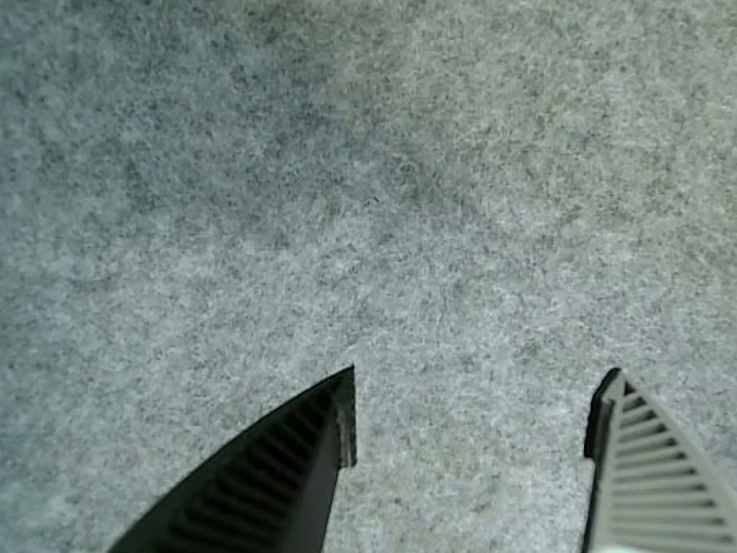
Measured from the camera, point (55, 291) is 15.5 centimetres away.
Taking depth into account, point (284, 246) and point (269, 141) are 2.6 centimetres apart.
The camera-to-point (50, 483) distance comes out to 16.3 centimetres.
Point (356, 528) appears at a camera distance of 17.2 centimetres.
